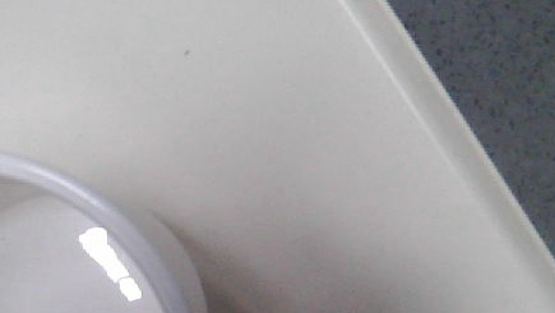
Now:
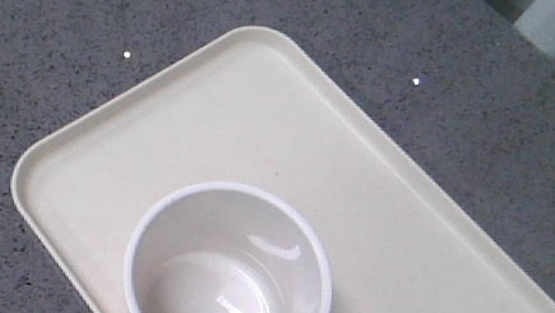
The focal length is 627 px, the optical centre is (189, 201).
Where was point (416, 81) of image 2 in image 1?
out of view
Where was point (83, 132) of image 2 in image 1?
out of view
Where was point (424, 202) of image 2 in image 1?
[422, 124]
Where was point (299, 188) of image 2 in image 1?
[220, 84]
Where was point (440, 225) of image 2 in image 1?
[441, 165]
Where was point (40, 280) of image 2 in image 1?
out of view
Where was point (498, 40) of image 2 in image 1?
out of view
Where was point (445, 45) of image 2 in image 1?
out of view
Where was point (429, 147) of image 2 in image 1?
[448, 23]
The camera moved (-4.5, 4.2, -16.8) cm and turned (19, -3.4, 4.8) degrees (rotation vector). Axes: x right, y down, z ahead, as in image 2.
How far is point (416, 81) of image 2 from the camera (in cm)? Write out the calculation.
In image 1: out of view, so can't triangulate
Depth by eye ≈ 45.2 cm
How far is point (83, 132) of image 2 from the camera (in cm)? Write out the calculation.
In image 1: out of view, so can't triangulate
Depth by eye ≈ 39.9 cm
